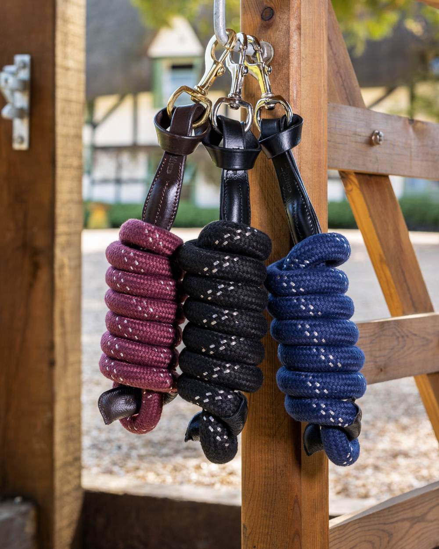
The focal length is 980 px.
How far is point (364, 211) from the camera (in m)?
1.122
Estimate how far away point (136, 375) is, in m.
0.830
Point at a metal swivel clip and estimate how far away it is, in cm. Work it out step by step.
Location: (236, 85)
Endpoints: (218, 130), (241, 32)
Apparent size = √((241 - 218)² + (130 - 32)²) = 101 px
Real size ≈ 9.2 cm
Distance = focal length × real size / apparent size = 980 × 9.2 / 101 = 89.3 cm
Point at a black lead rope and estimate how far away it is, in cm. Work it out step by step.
Location: (224, 303)
Endpoints: (215, 462), (235, 122)
Apparent size = √((235 - 215)² + (462 - 122)²) = 341 px
Real size ≈ 28.6 cm
Distance = focal length × real size / apparent size = 980 × 28.6 / 341 = 82.2 cm
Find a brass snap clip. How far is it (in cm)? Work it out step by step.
Location: (206, 77)
Endpoints: (169, 117), (232, 30)
Apparent size = √((232 - 169)² + (117 - 30)²) = 107 px
Real size ≈ 9.7 cm
Distance = focal length × real size / apparent size = 980 × 9.7 / 107 = 88.8 cm
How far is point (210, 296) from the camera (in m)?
0.817
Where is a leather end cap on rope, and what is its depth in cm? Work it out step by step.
Location: (316, 435)
Endpoints: (303, 443), (360, 422)
Apparent size = √((360 - 303)² + (443 - 422)²) = 61 px
Real size ≈ 5.4 cm
Distance = focal length × real size / apparent size = 980 × 5.4 / 61 = 86.8 cm
